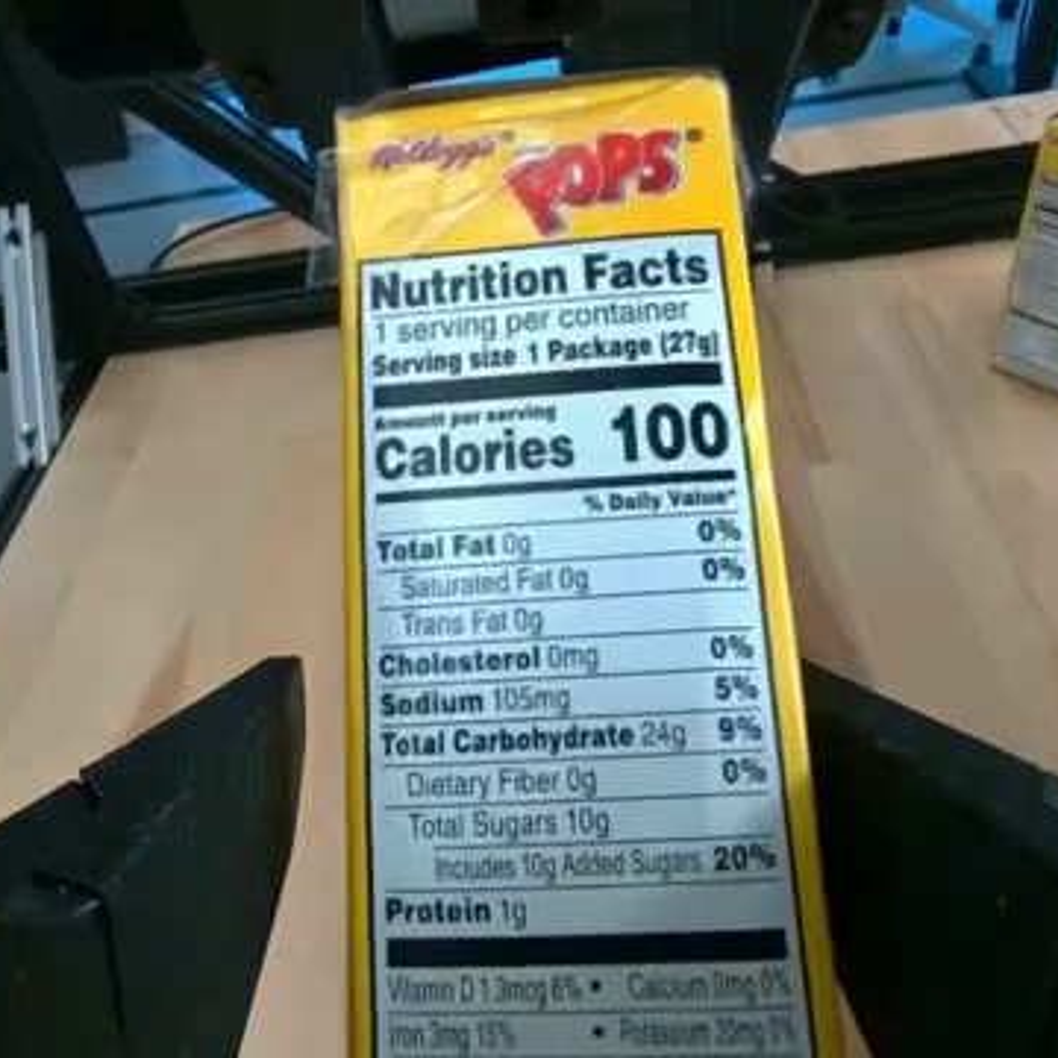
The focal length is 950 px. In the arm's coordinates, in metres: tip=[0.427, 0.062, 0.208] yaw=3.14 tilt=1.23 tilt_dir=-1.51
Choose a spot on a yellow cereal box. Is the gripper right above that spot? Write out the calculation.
Yellow cereal box: at (586, 880)
Going straight down, the gripper lands at: (542, 693)
Error right in the picture ≈ 0.003 m
Error up in the picture ≈ -0.029 m
Picture right, in the arm's axes = (cos(yaw), sin(yaw)) = (cos(3.14), sin(3.14)) = (-1.000, 0.002)
Picture up, in the arm's axes = (-sin(yaw), cos(yaw)) = (-0.002, -1.000)
Move = error right × picture right + error up × picture up = 0.003 × (-1.000, 0.002) + (-0.029) × (-0.002, -1.000) = (-0.003, 0.029) m
Goal = tip + move = (0.427, 0.062) + (-0.003, 0.029) = (0.424, 0.091) m
Distance to move = √((-0.003)² + 0.029²) = 0.029 m
Lined up (within 0.02 m)? 0.029 ≥ 0.02, so no
